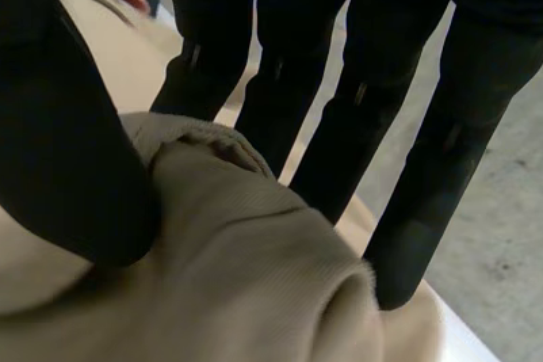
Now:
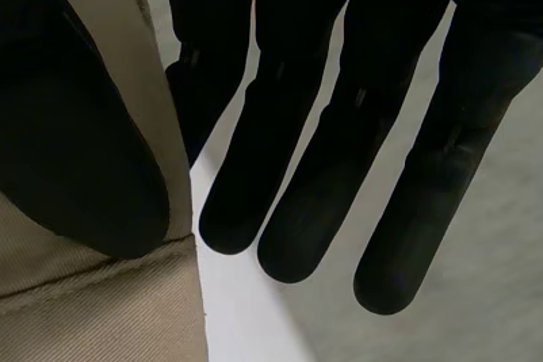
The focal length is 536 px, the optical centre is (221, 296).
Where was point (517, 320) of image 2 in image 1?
out of view
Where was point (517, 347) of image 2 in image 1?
out of view
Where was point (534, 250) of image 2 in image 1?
out of view
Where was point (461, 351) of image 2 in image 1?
out of view
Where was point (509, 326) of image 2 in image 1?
out of view
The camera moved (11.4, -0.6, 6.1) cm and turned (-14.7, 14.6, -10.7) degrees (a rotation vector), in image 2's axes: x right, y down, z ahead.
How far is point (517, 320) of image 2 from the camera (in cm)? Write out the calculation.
Match in image 1: out of view, so can't triangulate
Depth ≈ 55.7 cm
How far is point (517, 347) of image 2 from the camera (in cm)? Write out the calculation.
Match in image 1: out of view, so can't triangulate
Depth ≈ 56.3 cm
